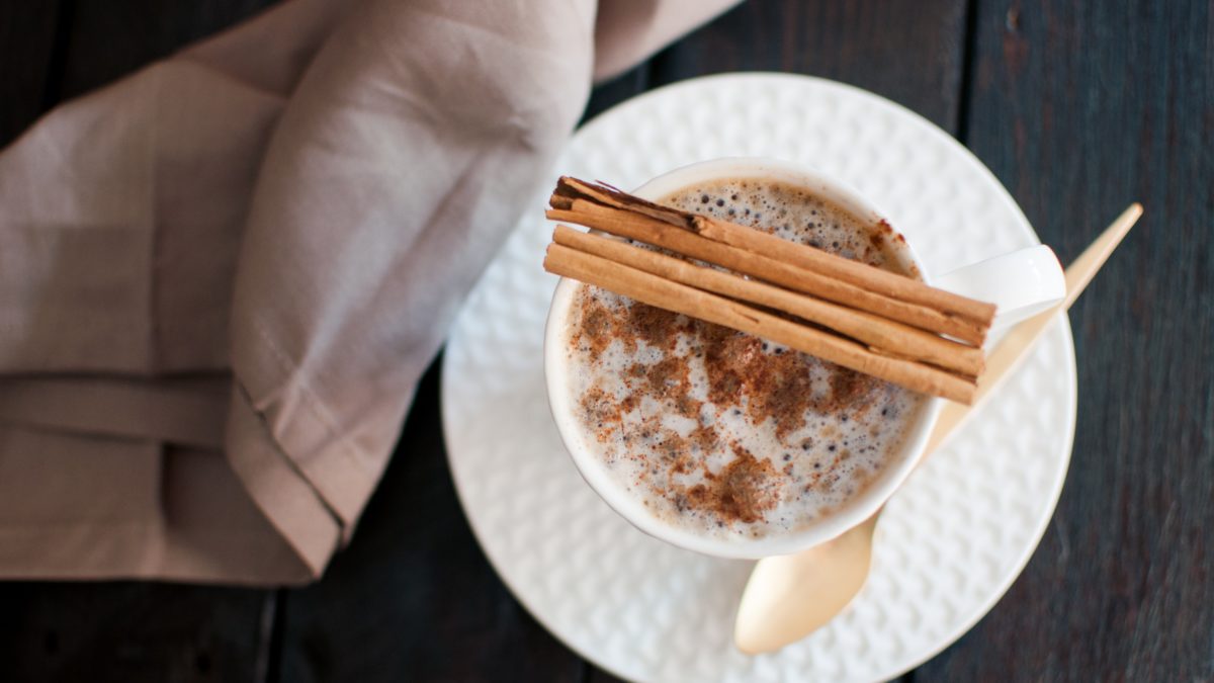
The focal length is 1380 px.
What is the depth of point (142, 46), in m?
0.410
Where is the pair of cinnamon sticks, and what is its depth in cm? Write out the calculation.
Pixel: (773, 290)
Opposite edges: (547, 214), (981, 356)
Span in the image = sqrt((981 - 547)^2 + (356 - 214)^2) = 457 px
Actual span: about 9.9 cm
Depth = focal length * actual span / span in the image = 1380 * 9.9 / 457 = 29.9 cm
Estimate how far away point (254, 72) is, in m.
0.377
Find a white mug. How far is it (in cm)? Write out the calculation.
Pixel: (977, 282)
Opposite edges: (573, 460), (1046, 249)
Span in the image = sqrt((1046 - 573)^2 + (460 - 249)^2) = 518 px
Actual span: about 11.6 cm
Depth = focal length * actual span / span in the image = 1380 * 11.6 / 518 = 30.9 cm
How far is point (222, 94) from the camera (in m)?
0.375
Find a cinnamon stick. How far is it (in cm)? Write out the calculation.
Pixel: (758, 266)
Opposite edges: (553, 200), (983, 336)
Span in the image = sqrt((983 - 553)^2 + (336 - 200)^2) = 451 px
Actual span: about 9.8 cm
Depth = focal length * actual span / span in the image = 1380 * 9.8 / 451 = 30.0 cm
